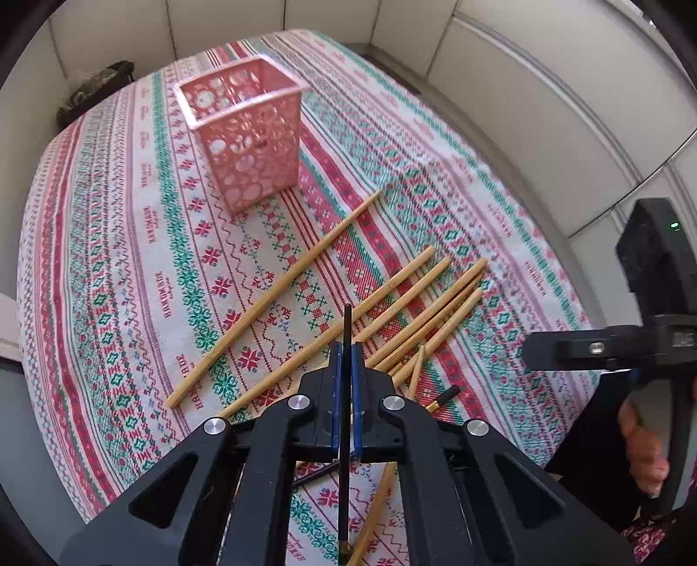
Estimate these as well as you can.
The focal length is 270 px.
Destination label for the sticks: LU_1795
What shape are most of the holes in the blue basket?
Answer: The basket is pink; its holes are roundish.
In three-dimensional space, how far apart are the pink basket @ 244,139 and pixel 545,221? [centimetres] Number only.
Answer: 84.9
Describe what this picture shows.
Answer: A black gripper holds a dark stick above a patterned cloth where light wooden sticks lie near a pink openwork basket, with a hand holding a black device at the right.
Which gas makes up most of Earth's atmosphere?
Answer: Nitrogen makes up most of Earth's atmosphere.
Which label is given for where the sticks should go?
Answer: The sticks should go to LU_1795.
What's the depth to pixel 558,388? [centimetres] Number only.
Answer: 19.6
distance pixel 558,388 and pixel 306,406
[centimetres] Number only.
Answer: 26.8
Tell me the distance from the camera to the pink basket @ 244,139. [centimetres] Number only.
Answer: 15.9
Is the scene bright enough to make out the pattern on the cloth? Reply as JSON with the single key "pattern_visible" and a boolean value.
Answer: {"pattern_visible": true}
